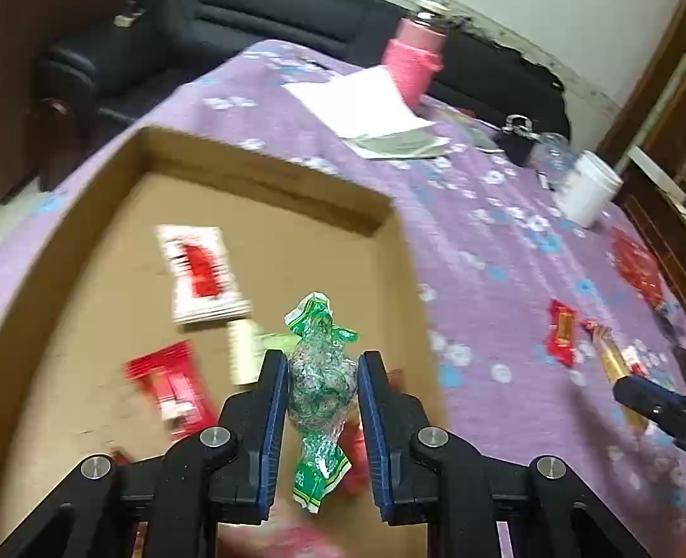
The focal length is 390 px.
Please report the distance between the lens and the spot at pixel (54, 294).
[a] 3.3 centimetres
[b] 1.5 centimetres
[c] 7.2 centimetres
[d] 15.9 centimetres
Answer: [d]
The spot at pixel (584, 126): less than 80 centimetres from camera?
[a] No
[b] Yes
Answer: [a]
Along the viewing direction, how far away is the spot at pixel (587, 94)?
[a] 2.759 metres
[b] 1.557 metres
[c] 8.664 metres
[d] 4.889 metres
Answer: [b]
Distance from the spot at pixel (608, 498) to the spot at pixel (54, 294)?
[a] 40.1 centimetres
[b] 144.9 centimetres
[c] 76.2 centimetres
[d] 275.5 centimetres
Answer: [a]
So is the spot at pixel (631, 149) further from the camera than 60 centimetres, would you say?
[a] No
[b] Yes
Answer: [b]
